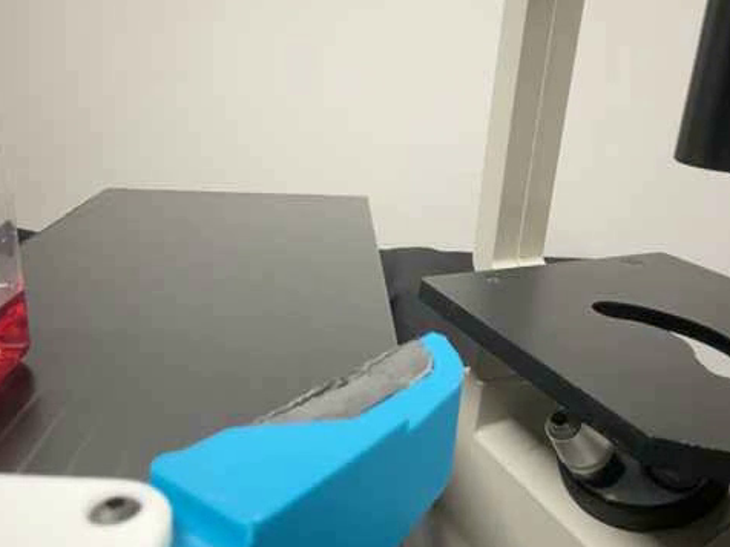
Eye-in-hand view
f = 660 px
Query: Point <362, 100> is how far from the camera? [meters] Tell me briefly.
Result: 0.958 metres, roughly.
Query: If you measured from the camera, would point <526, 530> or point <233, 48> be closer? Answer in a sentence.
Result: Point <526, 530> is closest.
Query: At what distance from the camera does point <693, 281> appear? [meters] Tell me briefly.
Result: 0.376 metres, roughly.
Query: Which is the more faraway one, point <149, 299> or point <80, 146>? Tell me briefly.
Result: Point <80, 146>, by depth.
Query: How much distance separates the camera from point <238, 320>? [meters] Tell me briefly.
Result: 0.354 metres, roughly.
